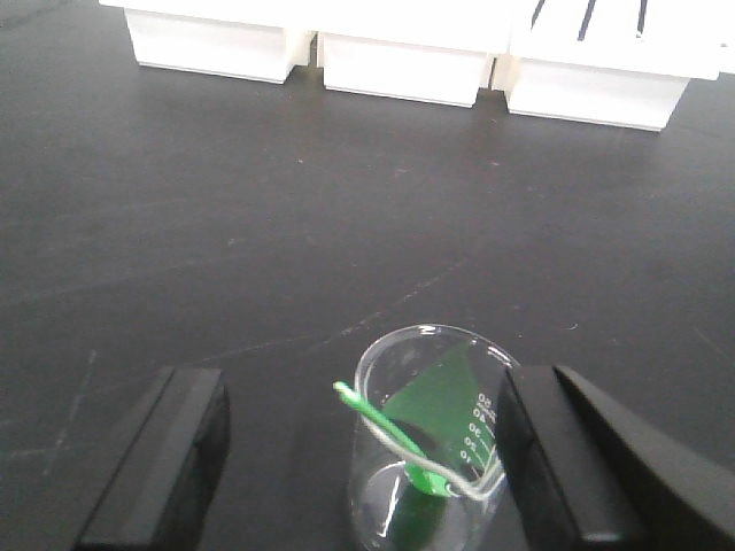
Estimate the distance from the camera to the point at [99, 140].

0.379 m

What is the Euclidean distance between the point at [464, 144] and the point at [78, 364]?

0.301 m

depth from camera for the point at [363, 26]

0.437 m

Work out how far the point at [579, 310] is from the camera's viewpoint.

0.280 m

Please give distance of the point at [99, 140] from the point at [519, 381].

0.356 m

Please tell me the depth of the point at [519, 381] as seen from the camera.

0.104 m

The point at [464, 144] vs the point at [185, 282], which is nearer the lens?

the point at [185, 282]

